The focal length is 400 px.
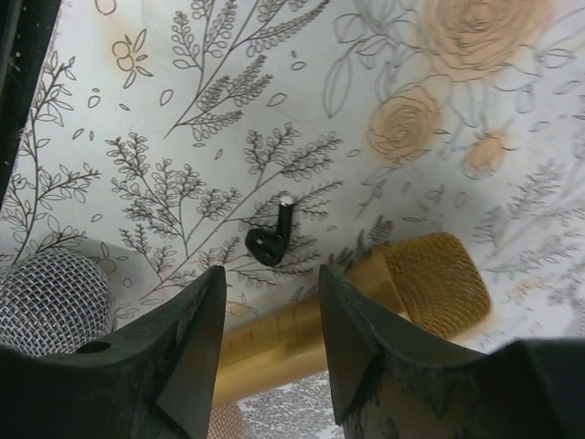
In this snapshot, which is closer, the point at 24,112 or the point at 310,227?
the point at 24,112

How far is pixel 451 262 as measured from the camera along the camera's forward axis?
0.153 metres

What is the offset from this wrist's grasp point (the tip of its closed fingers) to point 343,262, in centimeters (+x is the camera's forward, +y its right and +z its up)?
(4.1, 3.2, 0.0)

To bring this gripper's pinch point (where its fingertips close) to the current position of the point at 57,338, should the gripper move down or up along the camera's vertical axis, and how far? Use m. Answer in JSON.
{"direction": "down", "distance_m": 0.024}

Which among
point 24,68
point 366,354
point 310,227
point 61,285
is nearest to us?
point 366,354

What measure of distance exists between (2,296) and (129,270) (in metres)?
0.052

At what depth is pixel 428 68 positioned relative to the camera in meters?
0.135

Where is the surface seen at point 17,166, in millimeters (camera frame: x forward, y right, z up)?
(138, -99, 19)

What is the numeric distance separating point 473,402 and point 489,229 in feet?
0.545

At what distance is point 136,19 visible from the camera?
4.47 inches

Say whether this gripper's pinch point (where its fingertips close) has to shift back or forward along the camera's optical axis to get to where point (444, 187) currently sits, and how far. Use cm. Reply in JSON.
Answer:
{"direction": "forward", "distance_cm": 2.0}

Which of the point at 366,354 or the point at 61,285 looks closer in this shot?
the point at 366,354

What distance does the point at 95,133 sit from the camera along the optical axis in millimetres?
134

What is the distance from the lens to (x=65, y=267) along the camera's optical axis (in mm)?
149

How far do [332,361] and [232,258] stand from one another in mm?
81

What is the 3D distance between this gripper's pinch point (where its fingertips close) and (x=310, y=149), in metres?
0.048

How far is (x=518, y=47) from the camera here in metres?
0.134

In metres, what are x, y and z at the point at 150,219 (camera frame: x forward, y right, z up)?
(0.160, -0.059, 0.000)

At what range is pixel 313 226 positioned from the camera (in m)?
0.174

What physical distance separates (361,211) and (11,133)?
0.446ft

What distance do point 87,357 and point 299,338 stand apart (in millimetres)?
120

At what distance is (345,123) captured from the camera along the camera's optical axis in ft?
0.472

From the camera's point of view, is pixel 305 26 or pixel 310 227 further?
pixel 310 227

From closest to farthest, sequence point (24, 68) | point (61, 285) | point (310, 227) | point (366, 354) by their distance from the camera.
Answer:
point (366, 354)
point (24, 68)
point (61, 285)
point (310, 227)

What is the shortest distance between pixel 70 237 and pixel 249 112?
3.65 inches

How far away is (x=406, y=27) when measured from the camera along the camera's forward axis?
0.126m

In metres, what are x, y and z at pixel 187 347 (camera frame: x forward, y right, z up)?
(0.083, -0.022, -0.028)
